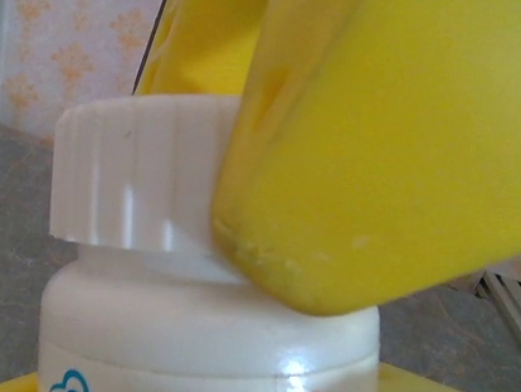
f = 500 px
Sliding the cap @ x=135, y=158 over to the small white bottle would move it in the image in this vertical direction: down.
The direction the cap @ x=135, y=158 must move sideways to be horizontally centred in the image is right.
